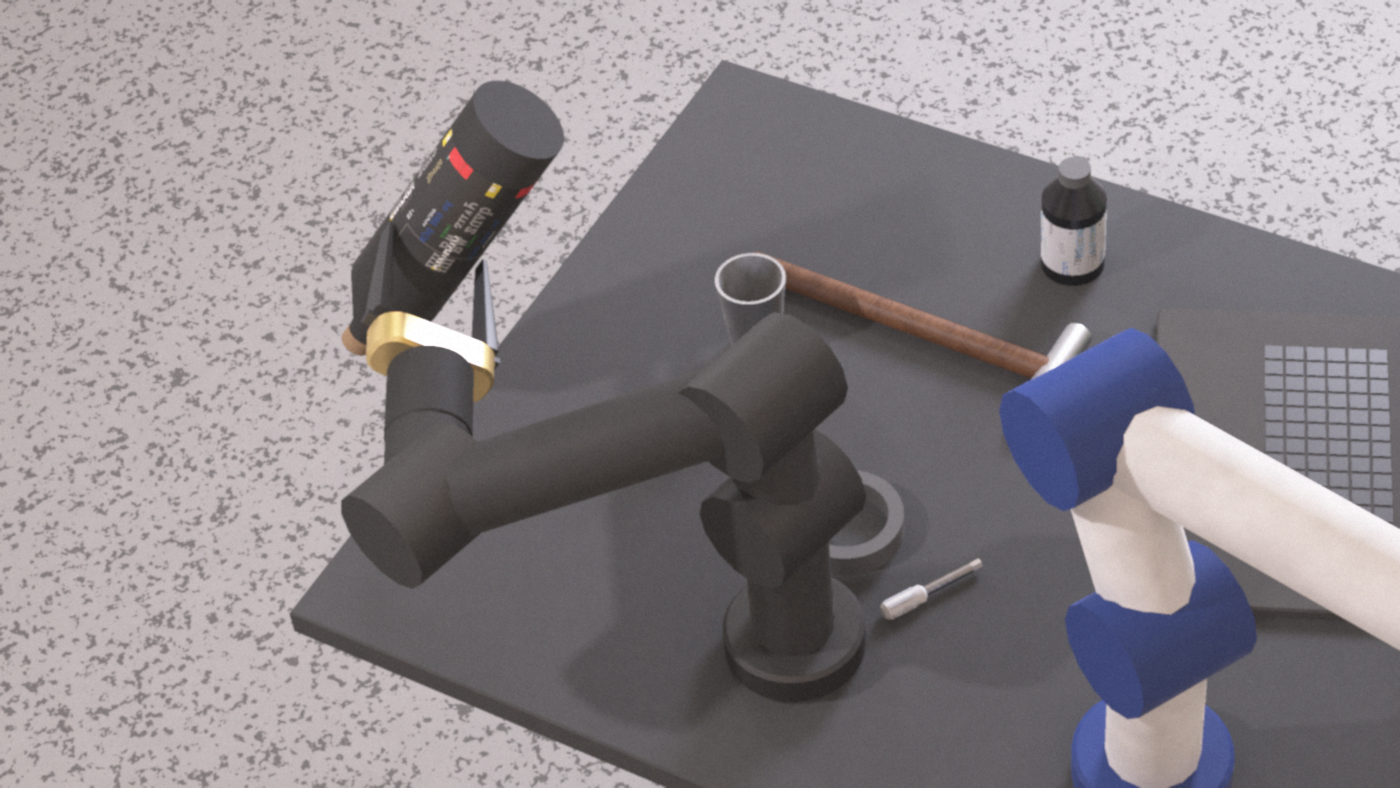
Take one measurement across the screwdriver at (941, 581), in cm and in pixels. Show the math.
Actual size ≈ 10.4 cm
Edges: (881, 613), (981, 561)
Size in the image = √((981 - 881)² + (613 - 561)²) = 113 px
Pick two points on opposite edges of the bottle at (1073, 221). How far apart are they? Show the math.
Actual size ≈ 6.0 cm
Edges: (1041, 221), (1105, 221)
Size in the image = 1105 - 1041 = 64 px
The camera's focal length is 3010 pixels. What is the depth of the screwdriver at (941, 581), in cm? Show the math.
Depth = focal length × actual size / size in the image = 3010 × 10.4 / 113 = 277.0 cm
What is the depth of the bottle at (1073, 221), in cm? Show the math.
Depth = focal length × actual size / size in the image = 3010 × 6.0 / 64 = 282.2 cm
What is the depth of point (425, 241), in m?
2.610
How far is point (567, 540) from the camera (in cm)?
273.0
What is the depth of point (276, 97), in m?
4.214
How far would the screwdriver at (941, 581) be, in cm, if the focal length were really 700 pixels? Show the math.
Depth = focal length × actual size / size in the image = 700 × 10.4 / 113 = 64.4 cm
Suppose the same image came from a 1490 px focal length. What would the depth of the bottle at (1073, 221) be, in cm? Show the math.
Depth = focal length × actual size / size in the image = 1490 × 6.0 / 64 = 139.7 cm
